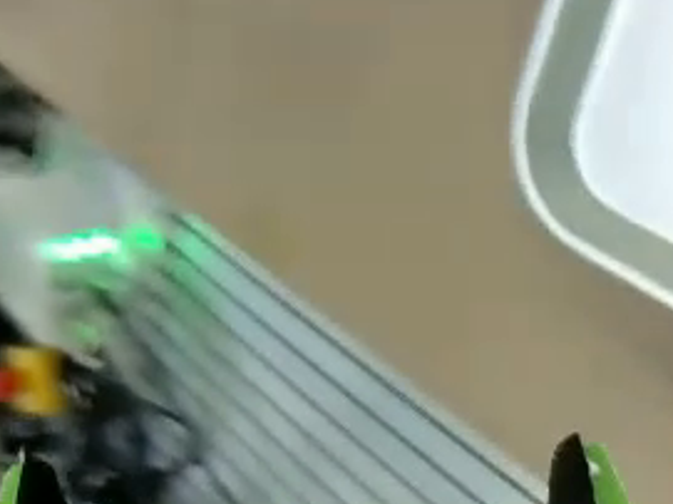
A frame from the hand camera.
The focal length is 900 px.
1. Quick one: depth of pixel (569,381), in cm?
39.7 cm
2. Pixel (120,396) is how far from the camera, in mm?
884 mm
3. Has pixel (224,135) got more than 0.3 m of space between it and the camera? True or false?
True
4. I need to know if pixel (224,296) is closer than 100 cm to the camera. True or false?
True
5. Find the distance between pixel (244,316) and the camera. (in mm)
778 mm
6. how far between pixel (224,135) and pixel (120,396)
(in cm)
42.5 cm
